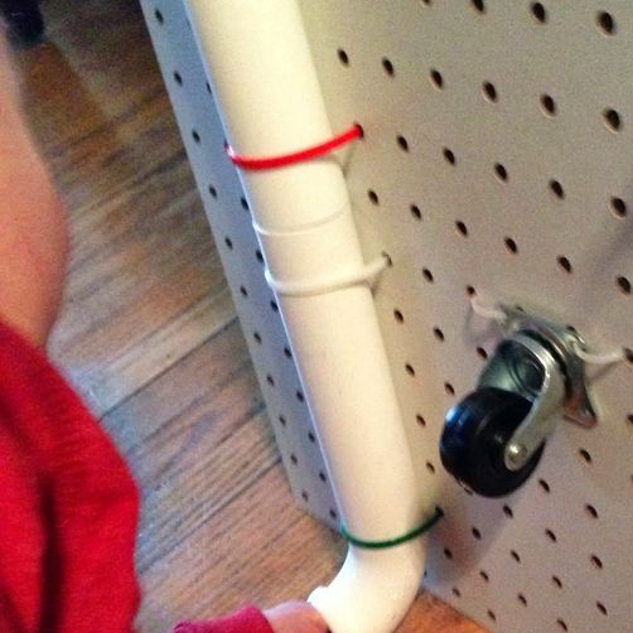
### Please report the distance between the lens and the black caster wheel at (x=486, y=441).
64.9 cm

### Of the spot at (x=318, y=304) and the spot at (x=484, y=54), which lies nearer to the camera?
the spot at (x=484, y=54)

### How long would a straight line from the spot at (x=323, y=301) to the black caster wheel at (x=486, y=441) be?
10.0 cm

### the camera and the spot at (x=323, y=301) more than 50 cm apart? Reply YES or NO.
YES

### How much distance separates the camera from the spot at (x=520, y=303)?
65.7 cm

